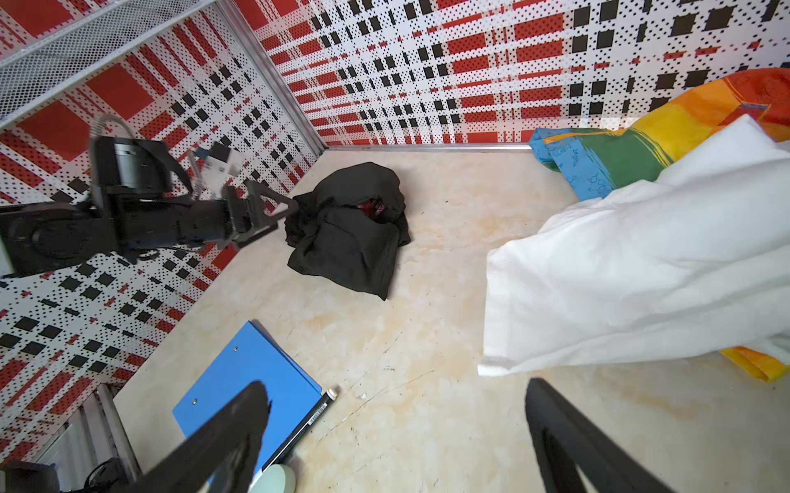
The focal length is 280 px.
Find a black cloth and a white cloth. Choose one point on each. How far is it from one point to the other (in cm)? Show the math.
Black cloth: pixel (347, 230), depth ≈ 46.0 cm
White cloth: pixel (654, 272), depth ≈ 23.9 cm
Difference across the image ≈ 31.1 cm
Depth difference = 46.0 - 23.9 = 22.1 cm
Straight-line distance = √(difference across the image² + depth difference²) = √(31.1² + 22.1²) = 38.2 cm
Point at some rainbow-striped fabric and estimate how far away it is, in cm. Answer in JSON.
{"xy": [602, 160], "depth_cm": 37.1}
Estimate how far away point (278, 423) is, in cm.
37.1
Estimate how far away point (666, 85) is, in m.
0.393
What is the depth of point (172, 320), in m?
0.661
